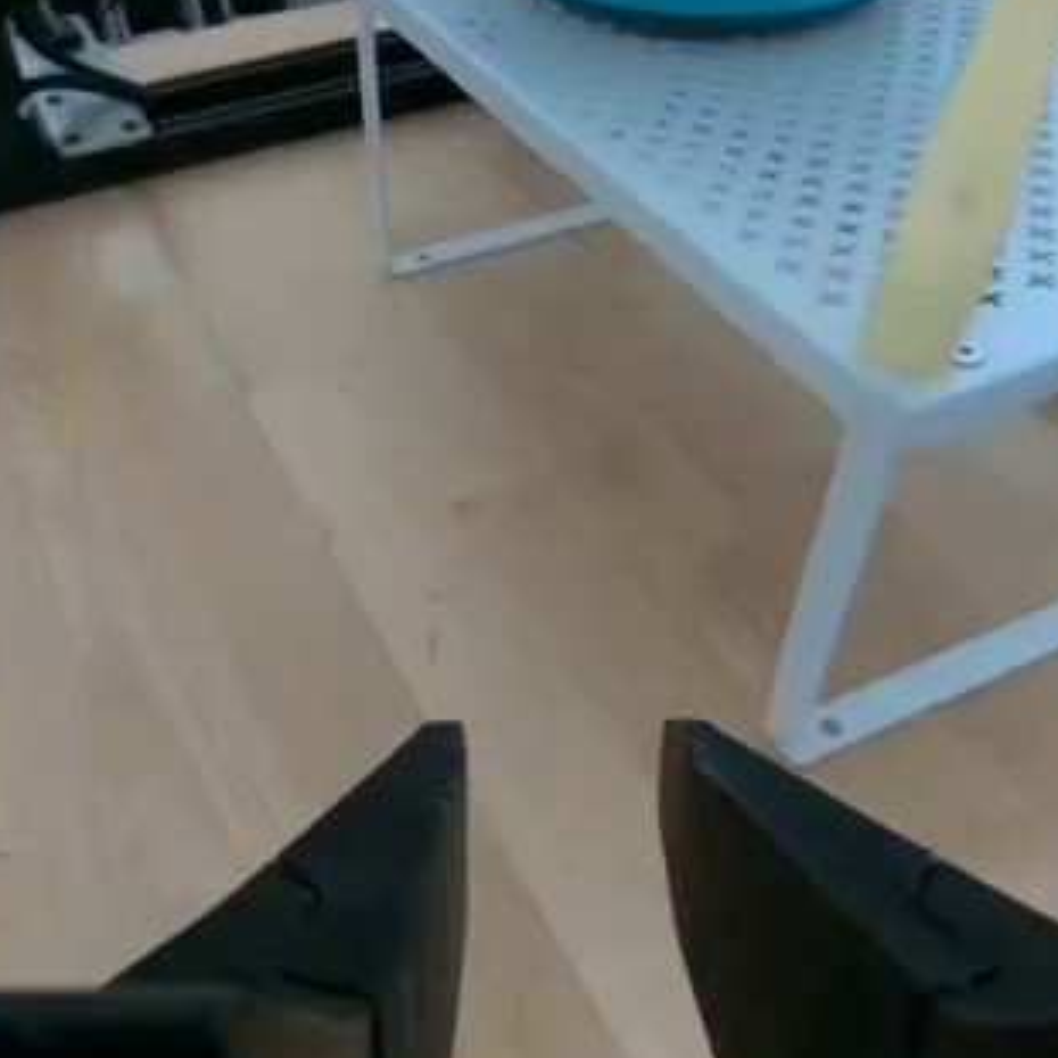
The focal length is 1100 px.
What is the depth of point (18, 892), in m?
0.307
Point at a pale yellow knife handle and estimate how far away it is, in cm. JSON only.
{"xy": [943, 257], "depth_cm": 21.0}
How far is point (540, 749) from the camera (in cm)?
33.4
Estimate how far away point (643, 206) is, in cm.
29.0
